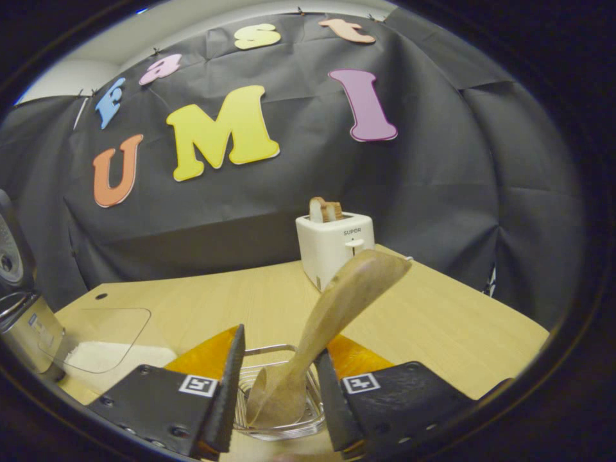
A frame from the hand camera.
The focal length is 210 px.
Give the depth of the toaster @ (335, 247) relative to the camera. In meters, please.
about 0.394 m
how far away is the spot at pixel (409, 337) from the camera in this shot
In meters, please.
about 0.253 m
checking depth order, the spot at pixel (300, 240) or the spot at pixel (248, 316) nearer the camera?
the spot at pixel (248, 316)
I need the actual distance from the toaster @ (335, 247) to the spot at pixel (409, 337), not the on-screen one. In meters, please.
about 0.225 m
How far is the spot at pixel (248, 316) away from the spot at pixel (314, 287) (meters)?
about 0.170 m
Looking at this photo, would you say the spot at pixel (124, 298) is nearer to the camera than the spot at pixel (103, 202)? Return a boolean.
true
